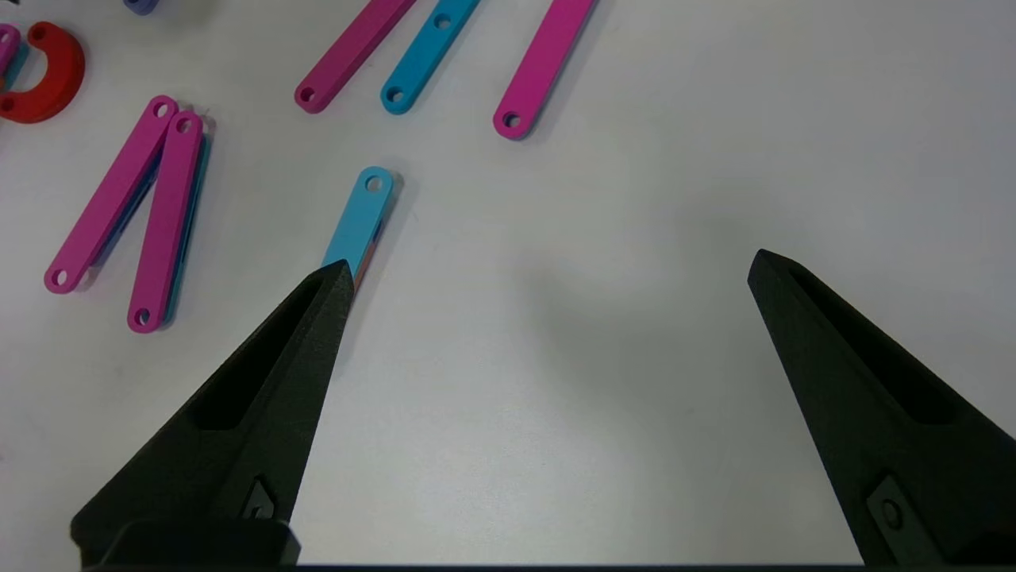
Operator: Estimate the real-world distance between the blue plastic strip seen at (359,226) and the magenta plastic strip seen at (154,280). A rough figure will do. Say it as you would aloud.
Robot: Twelve centimetres.
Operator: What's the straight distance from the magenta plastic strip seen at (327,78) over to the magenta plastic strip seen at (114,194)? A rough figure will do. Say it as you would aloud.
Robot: Fourteen centimetres.
